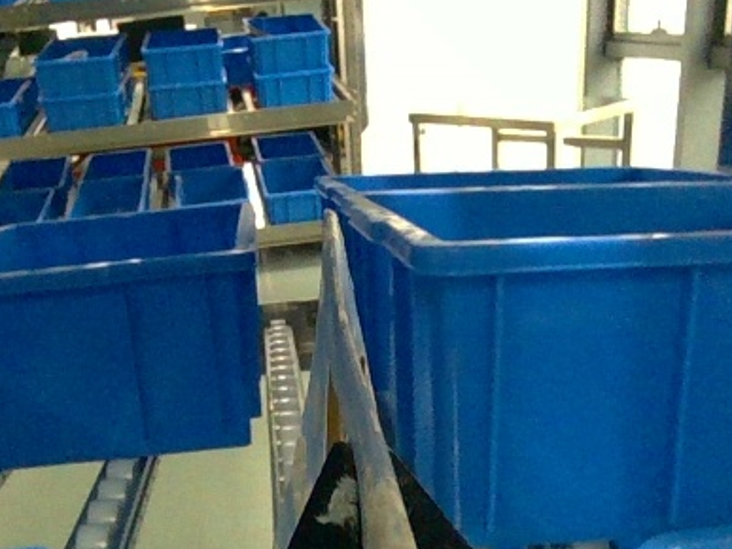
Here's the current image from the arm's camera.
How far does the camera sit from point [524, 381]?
Approx. 0.400 m.
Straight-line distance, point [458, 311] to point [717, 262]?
Approx. 0.129 m.
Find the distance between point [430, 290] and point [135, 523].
Approx. 0.343 m.
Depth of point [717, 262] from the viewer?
Approx. 0.395 m.
